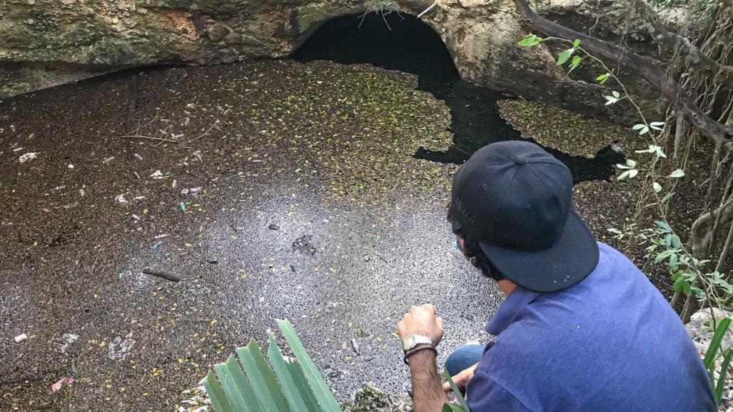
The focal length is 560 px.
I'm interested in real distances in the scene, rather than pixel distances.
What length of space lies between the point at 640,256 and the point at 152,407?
101 inches

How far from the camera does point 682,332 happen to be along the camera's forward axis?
1.15 meters

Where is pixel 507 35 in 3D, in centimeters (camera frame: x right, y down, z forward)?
(105, -127, 420)

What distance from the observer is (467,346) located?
1.86 meters

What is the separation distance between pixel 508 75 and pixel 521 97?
0.67 ft

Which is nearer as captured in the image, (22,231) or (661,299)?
(661,299)

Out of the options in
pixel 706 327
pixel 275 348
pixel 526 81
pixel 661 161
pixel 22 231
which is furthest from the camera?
pixel 526 81

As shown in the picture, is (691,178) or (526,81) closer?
(691,178)

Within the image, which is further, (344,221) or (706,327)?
(344,221)

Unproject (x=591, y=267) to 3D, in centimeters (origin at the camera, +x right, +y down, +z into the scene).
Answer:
(46, 12, 115)

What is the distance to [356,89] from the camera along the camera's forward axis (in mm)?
4551

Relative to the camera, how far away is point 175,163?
3.76m

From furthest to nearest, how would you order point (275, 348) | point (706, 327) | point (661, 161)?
point (661, 161)
point (706, 327)
point (275, 348)

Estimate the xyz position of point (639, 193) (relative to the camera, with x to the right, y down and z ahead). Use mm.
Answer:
(1667, -74, 3441)

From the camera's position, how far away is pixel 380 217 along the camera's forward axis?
133 inches

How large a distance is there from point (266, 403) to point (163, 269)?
2.20 m

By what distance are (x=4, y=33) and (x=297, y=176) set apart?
2503mm

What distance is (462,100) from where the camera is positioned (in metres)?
4.45

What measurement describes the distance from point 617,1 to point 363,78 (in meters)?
1.96

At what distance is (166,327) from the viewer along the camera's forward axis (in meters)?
2.73

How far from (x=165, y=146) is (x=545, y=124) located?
8.93 feet

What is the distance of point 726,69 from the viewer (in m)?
2.36

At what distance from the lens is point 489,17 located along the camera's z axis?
4.21 meters
